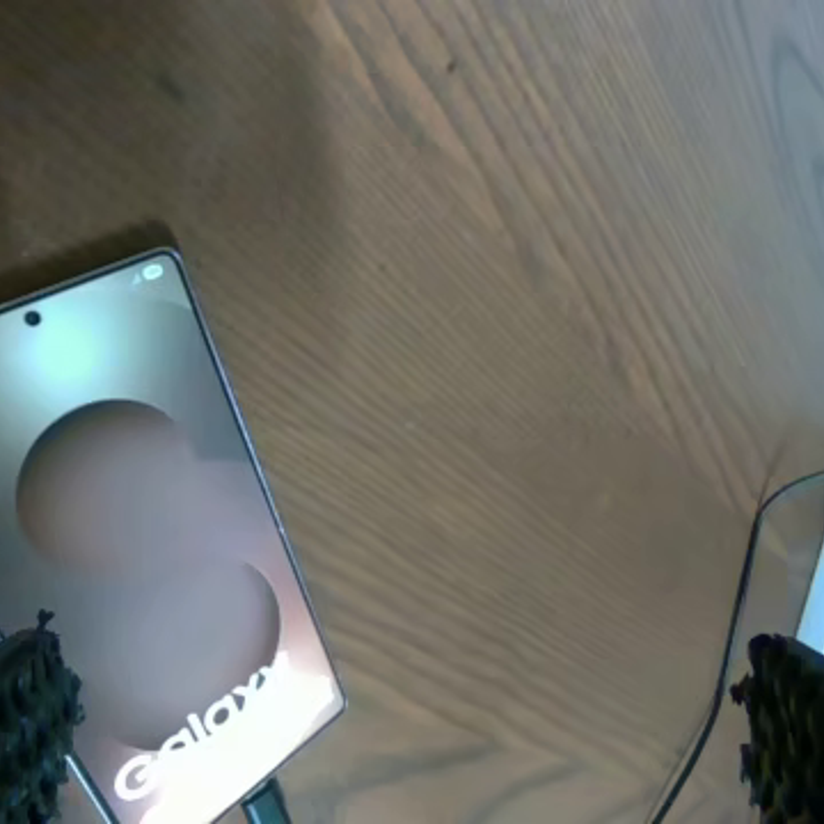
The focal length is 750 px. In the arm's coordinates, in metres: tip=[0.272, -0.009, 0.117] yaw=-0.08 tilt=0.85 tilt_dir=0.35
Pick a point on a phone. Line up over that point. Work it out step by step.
Phone: at (46, 413)
Going straight down, the gripper lands at: (65, 502)
Error right in the picture: about -0.004 m
Error up in the picture: about 0.022 m
Picture right, in the arm's axes = (cos(yaw), sin(yaw)) = (cos(-0.08), sin(-0.08)) = (0.997, -0.080)
Picture up, in the arm's axes = (-sin(yaw), cos(yaw)) = (0.080, 0.997)
Move = error right * picture right + error up * picture up = -0.004 * (0.997, -0.080) + 0.022 * (0.080, 0.997) = (-0.002, 0.022) m
New position = tip + move = (0.272, -0.009) + (-0.002, 0.022) = (0.270, 0.013) m
Distance to move = sqrt((-0.002)^2 + 0.022^2) = 0.022 m
Lined up before the move (within 0.02 m)? 0.022 >= 0.02, so no
